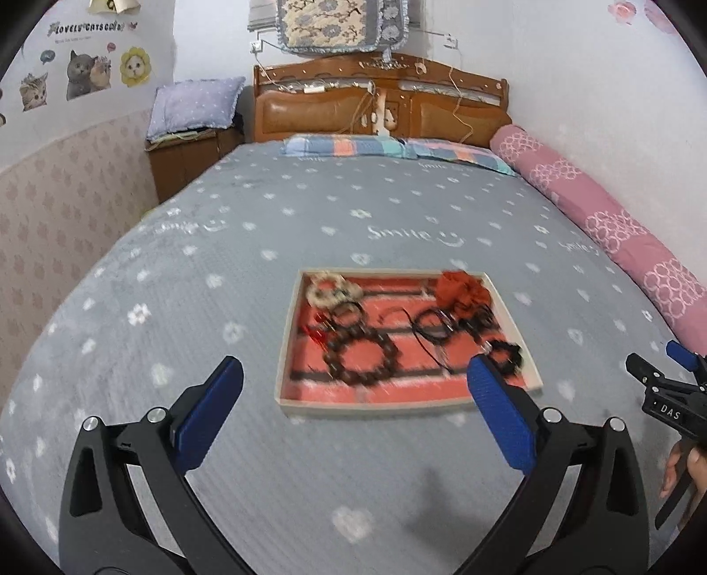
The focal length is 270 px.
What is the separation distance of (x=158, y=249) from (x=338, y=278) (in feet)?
1.547

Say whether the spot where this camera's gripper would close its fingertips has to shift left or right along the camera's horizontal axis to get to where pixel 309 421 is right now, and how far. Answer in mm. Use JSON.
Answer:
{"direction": "left", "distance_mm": 50}

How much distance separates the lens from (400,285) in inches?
18.34

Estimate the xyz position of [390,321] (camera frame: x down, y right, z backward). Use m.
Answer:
(0.059, 0.056, -0.408)

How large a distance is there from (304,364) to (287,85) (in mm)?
1851

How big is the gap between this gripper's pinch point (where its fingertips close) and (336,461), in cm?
19.3

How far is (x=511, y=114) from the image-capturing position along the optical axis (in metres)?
1.451

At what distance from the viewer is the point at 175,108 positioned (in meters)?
1.217

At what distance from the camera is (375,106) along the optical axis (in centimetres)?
147.5

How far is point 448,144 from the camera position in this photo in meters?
1.392

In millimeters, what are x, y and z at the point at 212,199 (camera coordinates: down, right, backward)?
(-269, -461, -780)

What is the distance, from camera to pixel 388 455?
250 mm

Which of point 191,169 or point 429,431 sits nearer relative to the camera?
point 429,431

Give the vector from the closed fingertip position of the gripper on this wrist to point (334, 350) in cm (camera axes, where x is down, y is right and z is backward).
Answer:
(5.4, -2.4, -21.8)

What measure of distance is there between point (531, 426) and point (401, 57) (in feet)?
6.621

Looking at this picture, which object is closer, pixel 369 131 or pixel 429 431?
pixel 429 431

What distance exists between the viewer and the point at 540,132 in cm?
120.3

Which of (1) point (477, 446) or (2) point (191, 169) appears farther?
(2) point (191, 169)

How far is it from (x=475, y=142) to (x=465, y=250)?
4.475ft

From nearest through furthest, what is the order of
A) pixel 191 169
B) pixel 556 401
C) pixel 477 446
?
1. pixel 477 446
2. pixel 556 401
3. pixel 191 169

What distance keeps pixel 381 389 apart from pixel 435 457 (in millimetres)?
110

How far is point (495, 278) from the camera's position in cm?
51.1

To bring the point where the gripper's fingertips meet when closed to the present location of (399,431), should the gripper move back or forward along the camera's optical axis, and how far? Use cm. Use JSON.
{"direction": "forward", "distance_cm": 14.3}

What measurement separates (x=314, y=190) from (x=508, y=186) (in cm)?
89.7

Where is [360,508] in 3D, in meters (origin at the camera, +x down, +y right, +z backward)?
(0.225, 0.007, -0.202)

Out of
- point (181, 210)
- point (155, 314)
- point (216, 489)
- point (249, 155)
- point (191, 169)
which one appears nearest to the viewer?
point (216, 489)

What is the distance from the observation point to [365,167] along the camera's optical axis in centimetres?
109.4
